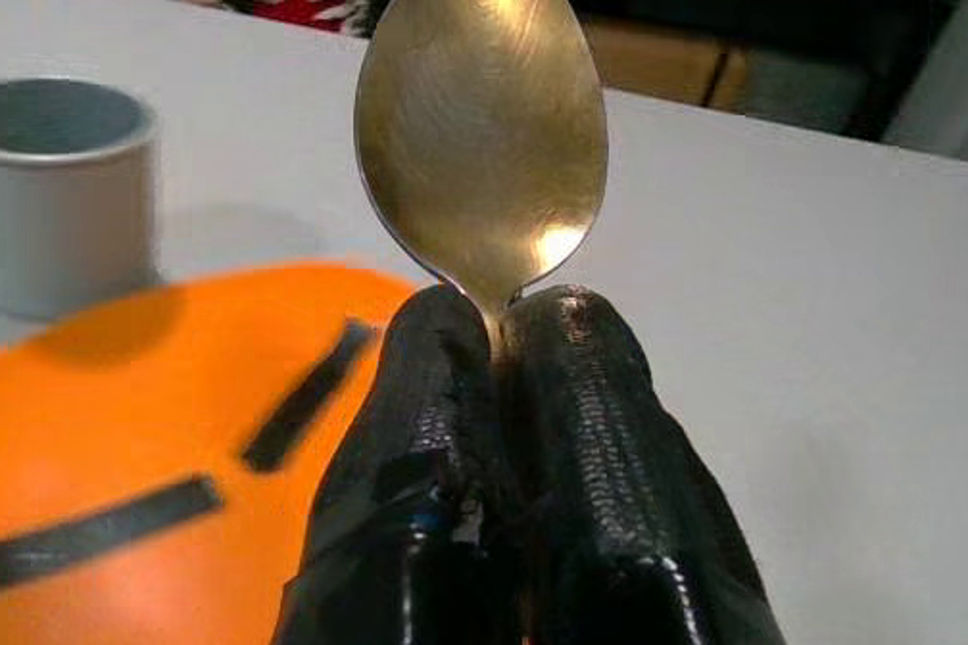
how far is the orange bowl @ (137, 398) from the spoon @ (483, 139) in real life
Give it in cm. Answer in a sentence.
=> The vector from the spoon @ (483, 139) to the orange bowl @ (137, 398) has a length of 21.6 cm.
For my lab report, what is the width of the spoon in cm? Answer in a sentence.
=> The spoon has a width of 4.7 cm.
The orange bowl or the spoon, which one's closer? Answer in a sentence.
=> Of the orange bowl and the spoon, the one nearer the lens is the spoon.
